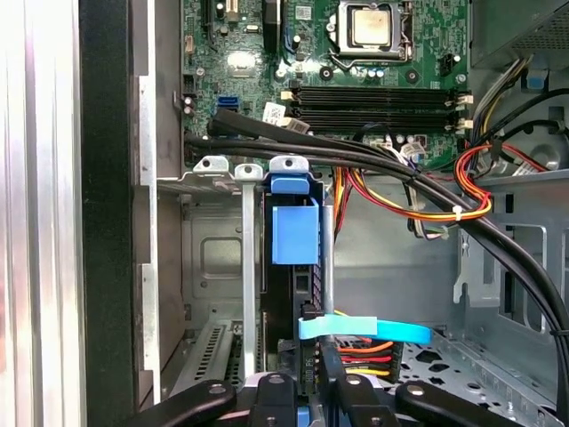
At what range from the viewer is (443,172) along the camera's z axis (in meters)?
0.307

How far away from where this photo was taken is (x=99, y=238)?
0.135 m

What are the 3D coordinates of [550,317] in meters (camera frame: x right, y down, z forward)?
(0.149, 0.056, 0.195)

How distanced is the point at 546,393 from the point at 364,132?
21.6 cm

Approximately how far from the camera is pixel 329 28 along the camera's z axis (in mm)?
296

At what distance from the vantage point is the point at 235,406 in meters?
0.102

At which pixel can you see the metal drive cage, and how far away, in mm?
(213, 258), 308 mm

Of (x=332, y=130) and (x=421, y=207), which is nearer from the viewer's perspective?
(x=421, y=207)

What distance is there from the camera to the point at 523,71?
315 millimetres

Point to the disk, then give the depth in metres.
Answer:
(300,299), 0.163 metres

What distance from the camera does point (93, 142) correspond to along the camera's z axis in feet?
0.439

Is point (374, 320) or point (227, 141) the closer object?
point (374, 320)

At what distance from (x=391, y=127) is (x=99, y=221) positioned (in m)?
0.240

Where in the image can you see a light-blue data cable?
[373, 331]

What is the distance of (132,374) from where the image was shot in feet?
0.453

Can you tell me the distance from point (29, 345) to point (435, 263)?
371mm

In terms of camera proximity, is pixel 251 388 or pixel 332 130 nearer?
pixel 251 388

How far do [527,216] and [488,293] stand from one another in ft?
0.215

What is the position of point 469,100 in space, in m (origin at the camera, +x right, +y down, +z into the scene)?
(0.153, -0.096, 0.287)

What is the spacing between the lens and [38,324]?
12.00 inches
